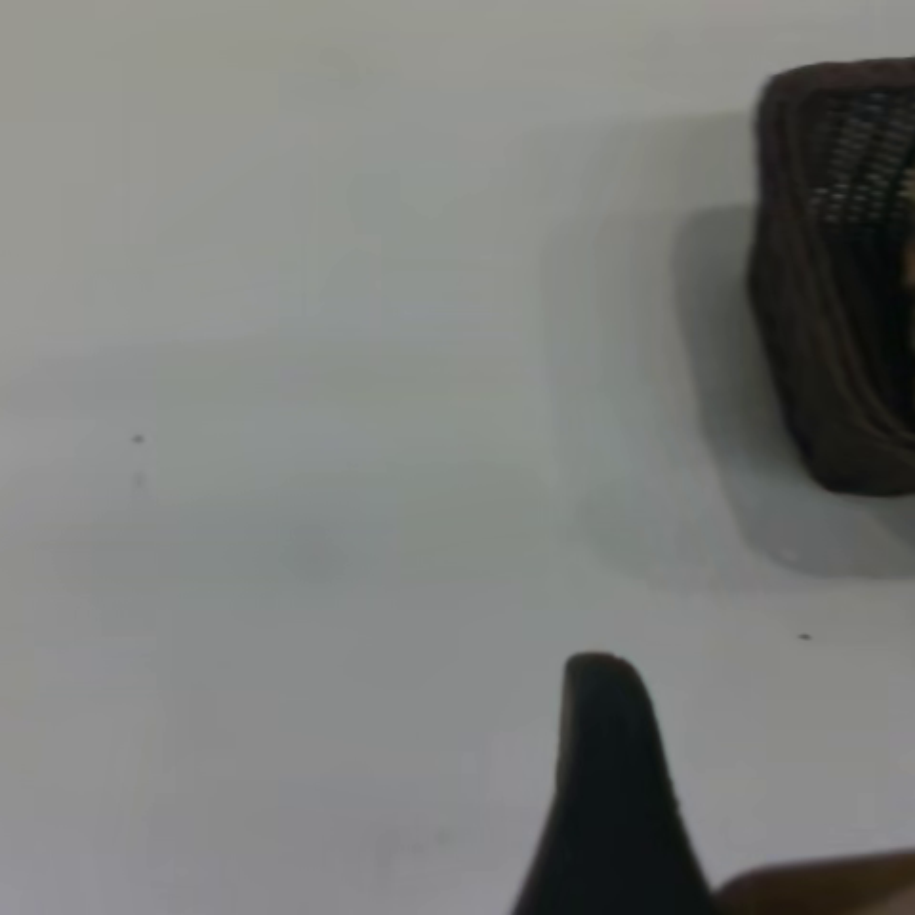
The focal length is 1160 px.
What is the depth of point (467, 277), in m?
0.565
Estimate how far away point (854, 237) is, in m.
0.564
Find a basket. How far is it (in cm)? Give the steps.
Location: (843, 128)
Endpoints: (879, 61), (879, 494)
Apparent span = 494 − 61 = 433 px
True span ≈ 18.3 cm
Depth = focal length × true span ÷ apparent span = 1160 × 18.3 ÷ 433 = 49.0 cm
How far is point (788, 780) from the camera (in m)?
0.464
